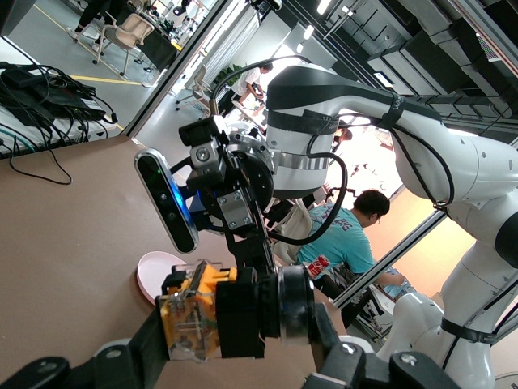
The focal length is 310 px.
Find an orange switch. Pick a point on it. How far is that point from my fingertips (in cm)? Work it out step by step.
Where the fingertips would meet: at (241, 316), depth ≈ 16.4 cm
Orange switch: at (188, 317), depth ≈ 13.1 cm
Forward = object depth − fingertip depth = 13.1 − 16.4 = -3.3 cm
Right of the fingertips ≈ -2.0 cm
Down from the fingertips ≈ -1.2 cm
Distance = √(forward² + right² + down²) = √((-3.3)² + (-2.0)² + (-1.2)²) = 4.0 cm
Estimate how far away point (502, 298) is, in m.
0.57
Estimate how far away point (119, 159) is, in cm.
111.4
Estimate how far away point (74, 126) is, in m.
1.05
